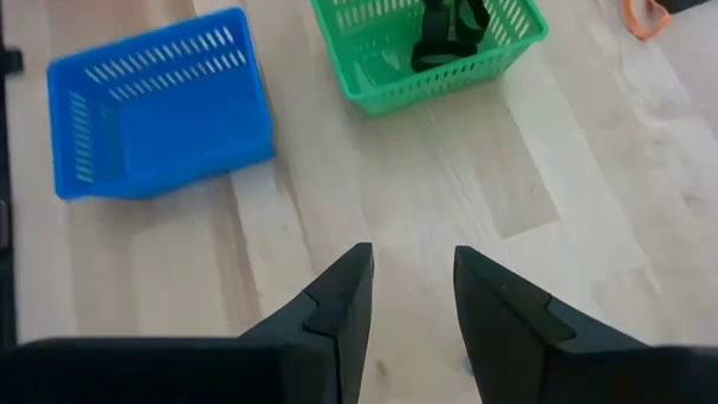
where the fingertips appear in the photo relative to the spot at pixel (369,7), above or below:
below
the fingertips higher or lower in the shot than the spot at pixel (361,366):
higher
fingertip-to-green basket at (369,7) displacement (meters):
0.020 to the left / 0.090 up / 0.266 forward
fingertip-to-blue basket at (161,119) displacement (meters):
0.199 to the left / 0.001 up / 0.232 forward
